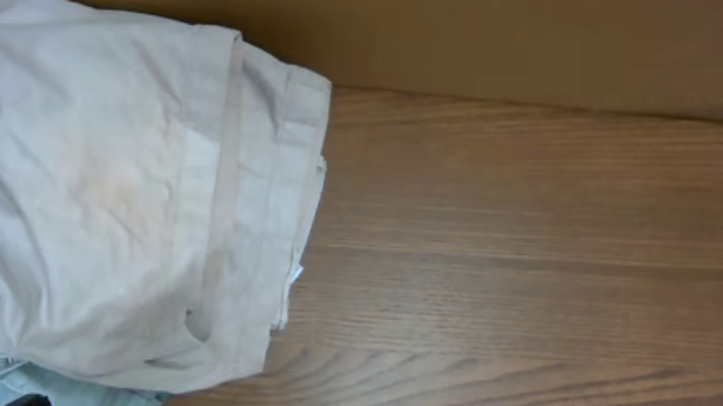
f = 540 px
Determine whether pixel x=155, y=246 is located at a distance greater than 0.2 metres from the camera.
Answer:
yep
pixel x=367, y=203 further than 0.4 metres from cam
Answer:
yep
Which one is farther, camera-wise: pixel x=596, y=80 or pixel x=156, y=325?
Answer:
pixel x=596, y=80
Give the range difference of pixel x=276, y=108 relative to pixel x=108, y=279. I need it in m.
Answer:
0.054 metres
the depth at pixel x=322, y=50? I need it in m.
Answer:
0.476 metres
